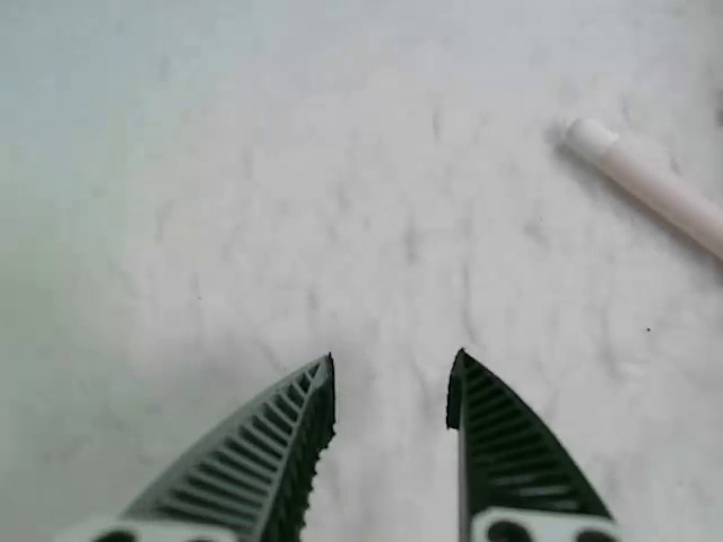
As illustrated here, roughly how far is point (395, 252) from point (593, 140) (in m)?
0.08

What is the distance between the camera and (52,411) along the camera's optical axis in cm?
18.0

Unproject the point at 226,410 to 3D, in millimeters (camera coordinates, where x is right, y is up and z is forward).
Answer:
(-47, -48, 178)

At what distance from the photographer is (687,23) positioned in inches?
7.54

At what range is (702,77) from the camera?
0.19 meters

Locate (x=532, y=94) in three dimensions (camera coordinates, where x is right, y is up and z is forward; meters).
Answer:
(0.064, 0.068, 0.193)

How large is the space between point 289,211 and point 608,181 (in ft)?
0.38

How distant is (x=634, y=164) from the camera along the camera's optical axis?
0.18m

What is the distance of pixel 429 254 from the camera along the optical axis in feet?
0.60

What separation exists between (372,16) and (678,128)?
0.400ft

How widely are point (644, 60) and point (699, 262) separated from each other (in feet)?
0.26

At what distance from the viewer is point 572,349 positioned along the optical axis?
0.573 ft

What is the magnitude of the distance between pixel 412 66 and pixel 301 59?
0.144 ft

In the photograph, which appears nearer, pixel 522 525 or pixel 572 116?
pixel 522 525

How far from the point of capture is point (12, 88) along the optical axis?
21.1cm

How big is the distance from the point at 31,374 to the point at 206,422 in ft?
0.22

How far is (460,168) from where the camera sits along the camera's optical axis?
0.616 ft

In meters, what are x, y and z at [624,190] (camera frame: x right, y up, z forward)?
(0.094, 0.030, 0.183)

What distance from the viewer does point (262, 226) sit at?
18.7cm

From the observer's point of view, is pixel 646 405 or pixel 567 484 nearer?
pixel 567 484

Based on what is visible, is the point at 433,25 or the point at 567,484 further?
the point at 433,25
